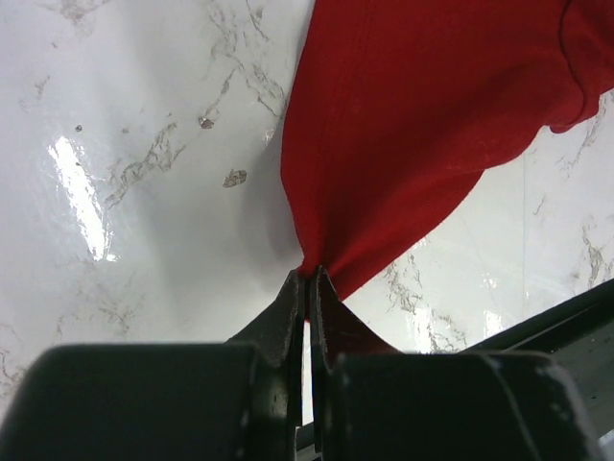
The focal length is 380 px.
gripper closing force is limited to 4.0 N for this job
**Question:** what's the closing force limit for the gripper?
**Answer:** the closing force limit is 4.0 N.

**Question:** What's the depth to the red cloth at pixel (413, 115)?
**Answer:** 17.6 centimeters

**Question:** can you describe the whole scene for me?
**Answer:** a red piece of fabric stretches from the upper right down to the tips of a black gripper at the bottom. it's over a glossy white surface with grey marble-like veins and some light reflections. a dark object with a black edge shows in the lower right corner.

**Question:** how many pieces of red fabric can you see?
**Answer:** there's one piece of red fabric.

**Question:** distance from the spot at (181, 40) to the red cloth at pixel (413, 115)?
**Answer:** 10.4 centimeters

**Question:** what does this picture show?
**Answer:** a black gripper is pinching the end of a red piece of fabric over a shiny white surface with grey marbling.

